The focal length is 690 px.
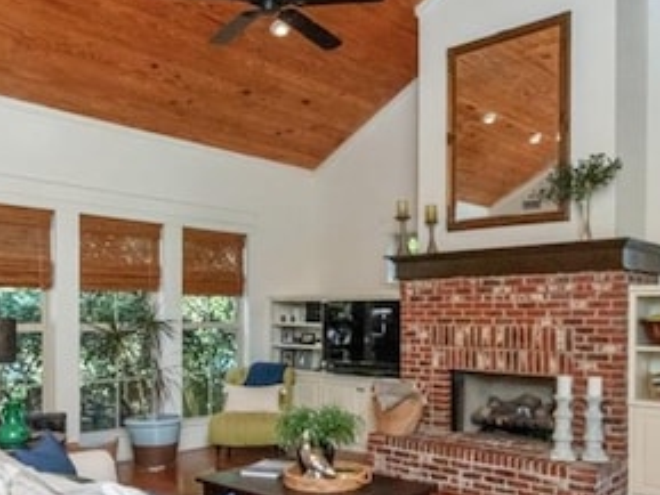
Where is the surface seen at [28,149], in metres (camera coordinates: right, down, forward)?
(-2.33, -0.73, 5.66)

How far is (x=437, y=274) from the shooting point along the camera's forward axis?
5.48 metres

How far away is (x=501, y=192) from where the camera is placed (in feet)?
17.5

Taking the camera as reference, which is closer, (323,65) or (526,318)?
(526,318)

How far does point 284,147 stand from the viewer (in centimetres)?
723

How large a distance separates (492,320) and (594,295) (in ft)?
2.66

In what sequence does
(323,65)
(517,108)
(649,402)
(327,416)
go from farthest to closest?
(323,65) → (517,108) → (649,402) → (327,416)

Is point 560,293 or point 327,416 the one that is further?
point 560,293

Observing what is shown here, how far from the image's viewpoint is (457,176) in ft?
18.2

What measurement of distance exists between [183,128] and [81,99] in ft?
3.19

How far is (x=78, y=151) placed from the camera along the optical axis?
5.95 m

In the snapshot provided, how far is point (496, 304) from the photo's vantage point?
16.7 feet

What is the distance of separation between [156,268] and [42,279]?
3.41ft

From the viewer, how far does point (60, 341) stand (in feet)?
18.7

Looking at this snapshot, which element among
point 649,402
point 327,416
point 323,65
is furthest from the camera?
point 323,65

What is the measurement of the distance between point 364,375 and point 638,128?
3.12m

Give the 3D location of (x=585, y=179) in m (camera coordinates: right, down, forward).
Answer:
(1.75, -0.45, 4.66)

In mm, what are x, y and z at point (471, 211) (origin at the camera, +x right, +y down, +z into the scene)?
(1140, -271, 5470)

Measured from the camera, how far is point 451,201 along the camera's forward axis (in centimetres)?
554

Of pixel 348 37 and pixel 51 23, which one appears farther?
pixel 348 37

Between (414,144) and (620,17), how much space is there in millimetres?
2404

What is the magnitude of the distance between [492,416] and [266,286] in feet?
9.67

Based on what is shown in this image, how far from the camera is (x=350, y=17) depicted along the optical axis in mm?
5778
